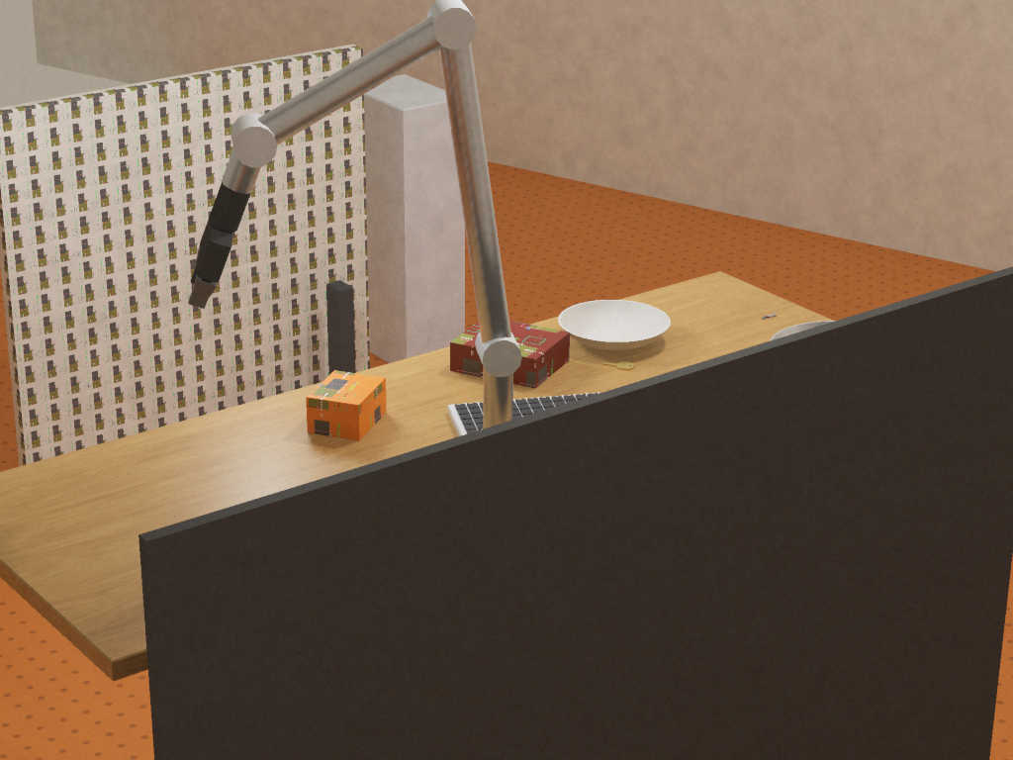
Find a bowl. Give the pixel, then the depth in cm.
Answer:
[614,324], 366.7 cm

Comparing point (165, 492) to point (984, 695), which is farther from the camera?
point (984, 695)

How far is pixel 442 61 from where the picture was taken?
2.943 meters

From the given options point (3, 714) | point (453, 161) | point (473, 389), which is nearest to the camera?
point (473, 389)

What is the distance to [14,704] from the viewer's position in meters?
4.287

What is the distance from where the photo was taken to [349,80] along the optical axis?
2.905m

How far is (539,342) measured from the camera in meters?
3.476

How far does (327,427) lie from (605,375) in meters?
0.487

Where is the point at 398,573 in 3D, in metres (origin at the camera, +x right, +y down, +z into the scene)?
(-0.135, 0.242, 2.720)

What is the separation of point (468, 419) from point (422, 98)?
2421mm

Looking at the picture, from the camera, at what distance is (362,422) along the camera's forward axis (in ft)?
10.685

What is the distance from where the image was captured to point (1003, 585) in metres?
3.524

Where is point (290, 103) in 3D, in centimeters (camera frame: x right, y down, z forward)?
(-28.9, -37.0, 290.8)

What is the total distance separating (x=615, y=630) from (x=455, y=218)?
111.30 inches

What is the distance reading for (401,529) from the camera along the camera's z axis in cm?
269.9

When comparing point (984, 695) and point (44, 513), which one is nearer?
point (44, 513)

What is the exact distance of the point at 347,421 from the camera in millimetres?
3249

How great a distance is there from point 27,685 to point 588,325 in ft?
4.840
